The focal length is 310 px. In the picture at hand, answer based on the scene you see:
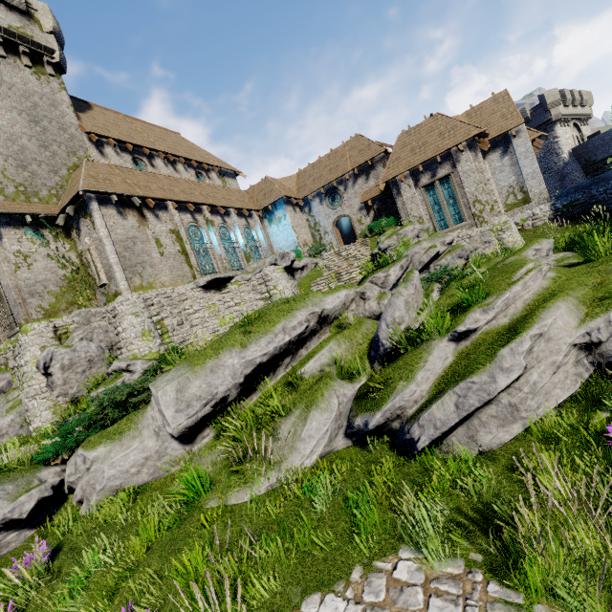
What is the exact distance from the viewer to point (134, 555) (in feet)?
17.6

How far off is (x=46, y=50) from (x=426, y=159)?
2549 cm

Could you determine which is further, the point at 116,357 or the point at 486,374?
the point at 116,357

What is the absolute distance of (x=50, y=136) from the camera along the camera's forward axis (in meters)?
18.5

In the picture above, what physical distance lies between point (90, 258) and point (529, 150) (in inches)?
1134

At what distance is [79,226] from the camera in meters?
17.2

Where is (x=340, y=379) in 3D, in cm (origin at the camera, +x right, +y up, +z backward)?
(97, -204, -852)

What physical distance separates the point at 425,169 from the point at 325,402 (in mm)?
20388

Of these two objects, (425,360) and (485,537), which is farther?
(425,360)

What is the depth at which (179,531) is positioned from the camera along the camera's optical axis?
5.84 metres

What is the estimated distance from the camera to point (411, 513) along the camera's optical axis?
4656mm

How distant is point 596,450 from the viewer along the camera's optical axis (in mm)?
4719

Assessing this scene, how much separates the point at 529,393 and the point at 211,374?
6.95 m

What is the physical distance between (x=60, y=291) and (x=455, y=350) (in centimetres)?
1953

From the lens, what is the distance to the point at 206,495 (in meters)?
6.64

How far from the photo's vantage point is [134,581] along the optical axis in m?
5.05

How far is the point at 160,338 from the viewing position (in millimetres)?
16062

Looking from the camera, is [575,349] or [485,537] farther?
[575,349]

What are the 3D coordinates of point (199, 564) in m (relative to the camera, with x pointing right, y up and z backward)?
(-1.70, -4.13, -4.88)

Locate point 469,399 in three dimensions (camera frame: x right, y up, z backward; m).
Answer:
(2.88, -1.64, -5.37)

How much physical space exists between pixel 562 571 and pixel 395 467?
3083 millimetres

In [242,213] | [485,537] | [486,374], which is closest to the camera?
[485,537]

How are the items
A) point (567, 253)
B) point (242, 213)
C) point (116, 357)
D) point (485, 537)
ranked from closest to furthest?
point (485, 537) → point (567, 253) → point (116, 357) → point (242, 213)
